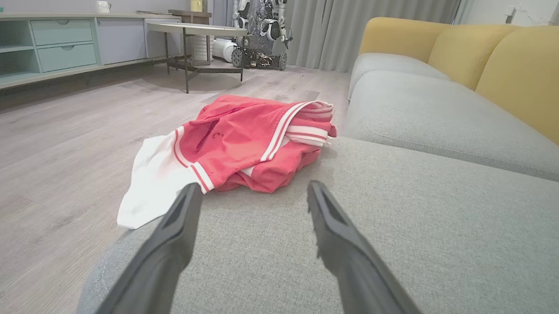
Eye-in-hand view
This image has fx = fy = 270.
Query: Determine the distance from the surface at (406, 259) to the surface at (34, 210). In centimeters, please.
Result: About 100.6 cm.
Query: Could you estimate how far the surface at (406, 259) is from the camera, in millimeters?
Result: About 270 mm.
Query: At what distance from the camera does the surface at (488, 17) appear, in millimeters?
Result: About 2327 mm.
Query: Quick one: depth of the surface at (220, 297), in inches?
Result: About 8.7 in.
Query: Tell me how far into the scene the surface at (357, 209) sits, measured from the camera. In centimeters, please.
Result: About 33.1 cm.
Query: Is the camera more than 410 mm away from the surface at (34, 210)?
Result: Yes.
